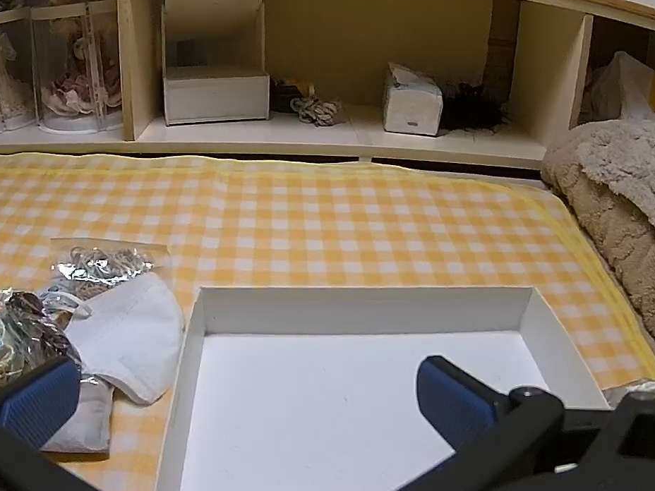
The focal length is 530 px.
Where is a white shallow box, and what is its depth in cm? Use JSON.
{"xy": [199, 92], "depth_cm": 82.2}
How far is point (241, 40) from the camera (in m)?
0.872
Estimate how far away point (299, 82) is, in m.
0.920
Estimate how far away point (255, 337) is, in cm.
46.7
